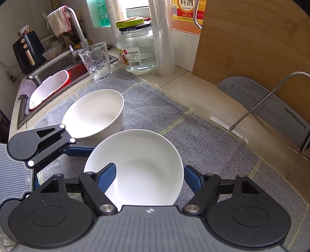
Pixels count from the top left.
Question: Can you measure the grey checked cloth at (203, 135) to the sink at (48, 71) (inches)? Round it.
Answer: About 40 inches.

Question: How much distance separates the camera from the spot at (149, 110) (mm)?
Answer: About 274 millimeters.

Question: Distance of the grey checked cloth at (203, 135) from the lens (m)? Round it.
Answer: About 0.22 meters.

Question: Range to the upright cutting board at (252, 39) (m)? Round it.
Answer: About 0.14 meters.

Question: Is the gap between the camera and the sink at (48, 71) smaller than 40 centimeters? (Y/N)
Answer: N.

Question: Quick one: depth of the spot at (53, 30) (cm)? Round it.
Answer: About 42 centimeters.

